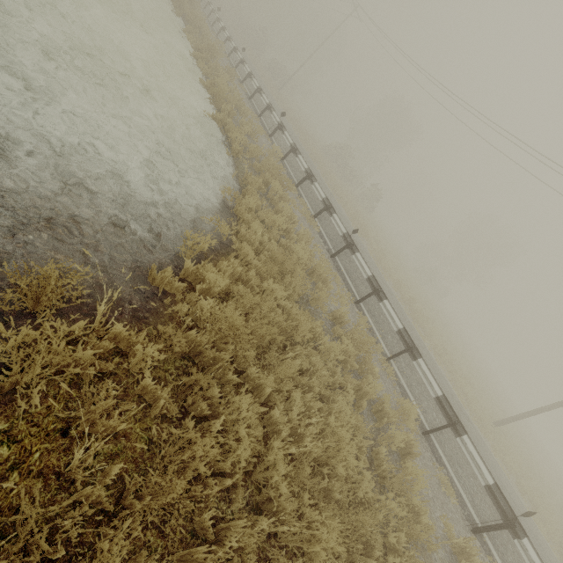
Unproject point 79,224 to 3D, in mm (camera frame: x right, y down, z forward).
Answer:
(-2440, -686, 3402)

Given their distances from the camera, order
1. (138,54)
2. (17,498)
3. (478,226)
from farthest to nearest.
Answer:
1. (478,226)
2. (138,54)
3. (17,498)

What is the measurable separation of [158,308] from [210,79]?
1179 centimetres

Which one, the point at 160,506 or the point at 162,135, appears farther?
the point at 162,135

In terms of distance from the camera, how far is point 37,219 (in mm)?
3047

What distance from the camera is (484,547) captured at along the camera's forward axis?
20.4ft

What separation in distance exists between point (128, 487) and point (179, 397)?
90cm

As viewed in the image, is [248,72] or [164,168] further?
[248,72]

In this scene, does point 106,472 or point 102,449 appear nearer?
point 106,472

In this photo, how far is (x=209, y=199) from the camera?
635cm

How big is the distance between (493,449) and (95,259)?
1784 cm

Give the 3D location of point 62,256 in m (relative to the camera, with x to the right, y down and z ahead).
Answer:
(-2.34, -0.27, 3.01)

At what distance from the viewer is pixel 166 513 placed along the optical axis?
219 centimetres

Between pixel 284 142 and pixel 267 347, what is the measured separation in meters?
14.7

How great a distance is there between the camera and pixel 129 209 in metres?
4.23

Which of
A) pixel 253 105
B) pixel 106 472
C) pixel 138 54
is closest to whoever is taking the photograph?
pixel 106 472

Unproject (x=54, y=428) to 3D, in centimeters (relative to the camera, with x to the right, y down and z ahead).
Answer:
(-173, 112, 214)

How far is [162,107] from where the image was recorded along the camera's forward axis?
7.63 metres

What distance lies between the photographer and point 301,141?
82.7 ft

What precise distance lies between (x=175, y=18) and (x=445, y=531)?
23.5 meters
